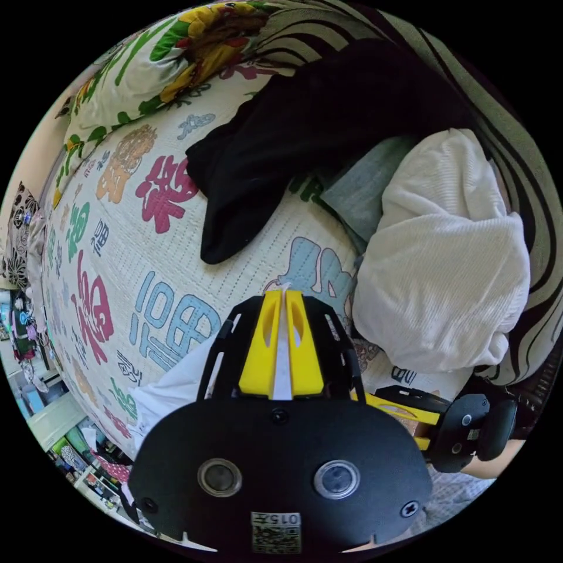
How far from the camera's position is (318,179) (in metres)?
0.197
